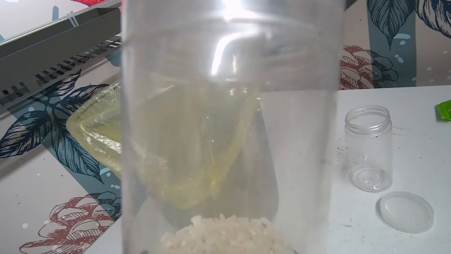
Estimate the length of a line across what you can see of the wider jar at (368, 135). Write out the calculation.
Physical size ≈ 13.0 cm
Edges: (367, 105), (371, 191)
Apparent size = √((371 − 367)² + (191 − 105)²) = 86 px
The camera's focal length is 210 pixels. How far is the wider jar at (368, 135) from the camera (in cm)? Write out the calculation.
Depth = focal length × physical size ÷ apparent size = 210 × 13.0 ÷ 86 = 31.7 cm
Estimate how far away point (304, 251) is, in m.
0.301
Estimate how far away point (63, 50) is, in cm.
36.0
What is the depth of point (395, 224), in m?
0.288
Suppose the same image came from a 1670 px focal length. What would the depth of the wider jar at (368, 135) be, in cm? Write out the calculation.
Depth = focal length × physical size ÷ apparent size = 1670 × 13.0 ÷ 86 = 252.4 cm
